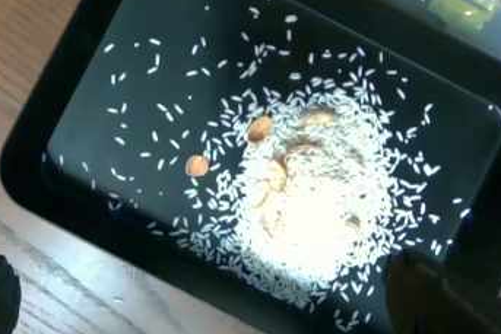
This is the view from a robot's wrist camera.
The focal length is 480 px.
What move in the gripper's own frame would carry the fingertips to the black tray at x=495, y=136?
right: 7.3 in; down: 2.8 in; forward: 7.2 in

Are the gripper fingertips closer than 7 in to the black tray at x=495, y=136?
no

